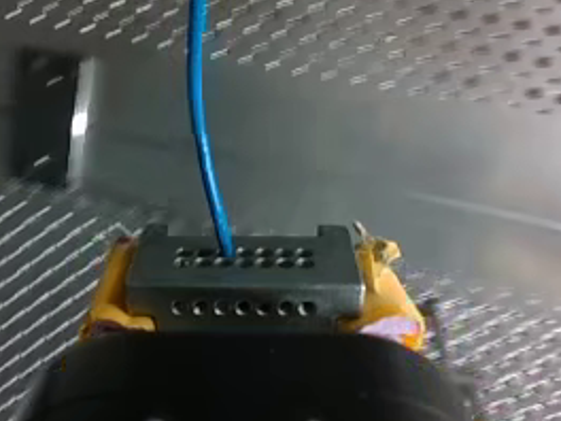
What's the distance from my viewpoint to pixel (171, 166)? Tell me briefly.
Approximately 19.3 inches.
What is the distance between pixel (455, 196) and pixel (485, 79), measured point to point? Tell me briefly.
They're about 3.2 inches apart.
Checking: how far is pixel (366, 213) from pixel (3, 188)? Tell me briefly.
Somewhere around 11.5 inches.
